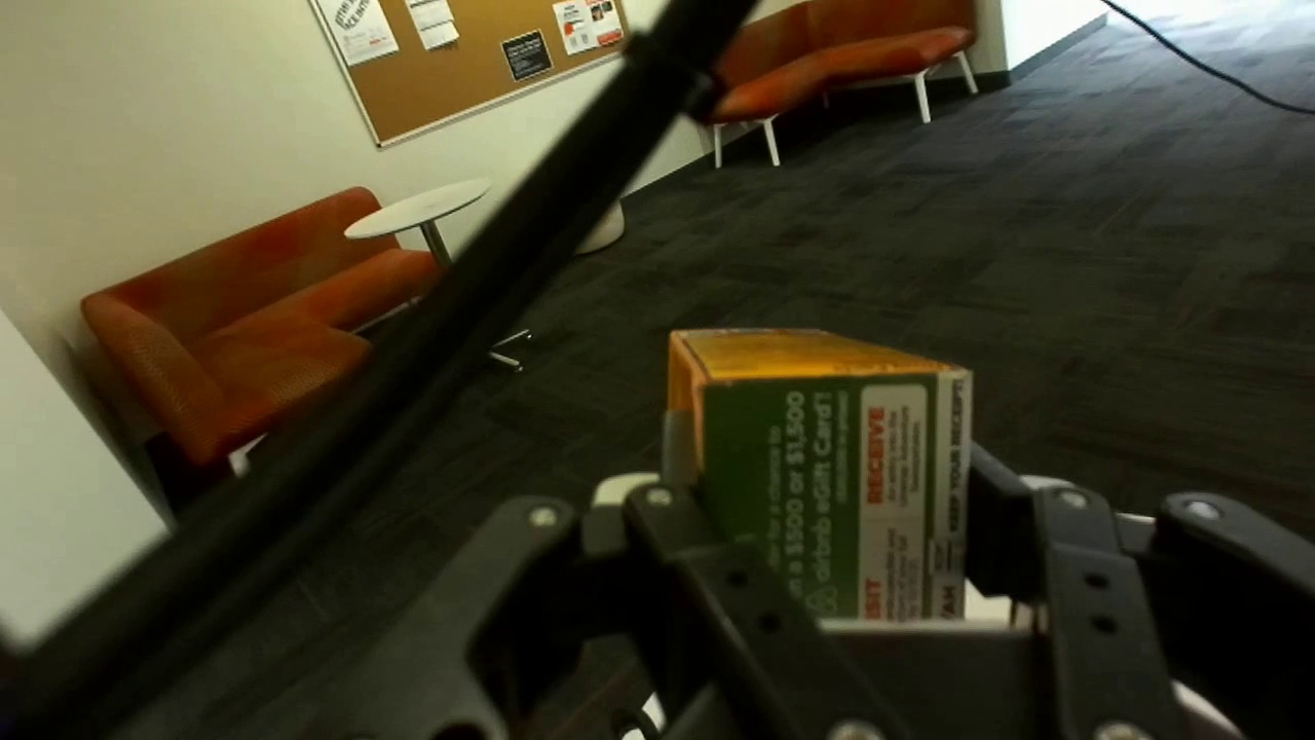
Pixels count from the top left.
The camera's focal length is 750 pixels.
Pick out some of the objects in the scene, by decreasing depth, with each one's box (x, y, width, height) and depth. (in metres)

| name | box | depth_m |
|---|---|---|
| orange sofa | [707, 0, 270, 168] | 5.450 |
| cork bulletin board | [311, 0, 314, 148] | 4.302 |
| orange sofa | [81, 187, 358, 280] | 3.386 |
| round white table | [344, 178, 147, 88] | 3.157 |

